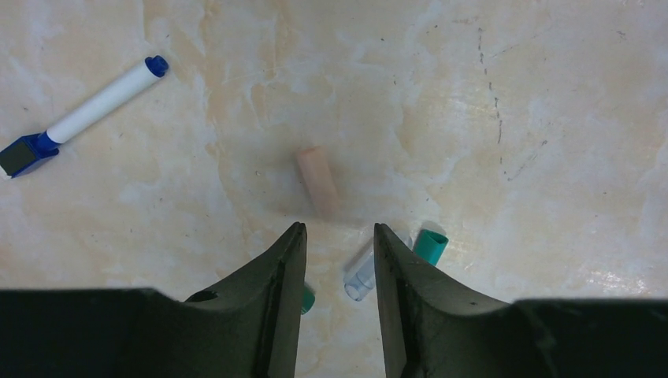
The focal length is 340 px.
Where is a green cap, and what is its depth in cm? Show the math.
Position in the image: (432, 242)
Endpoints: (416, 239), (442, 252)
Span in the image = √((442 - 416)² + (252 - 239)²) = 29 px
Actual span ≈ 1.3 cm
Depth = focal length × actual span / span in the image = 340 × 1.3 / 29 = 15.2 cm
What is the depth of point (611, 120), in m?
0.144
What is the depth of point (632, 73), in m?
0.137
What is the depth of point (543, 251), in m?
0.167
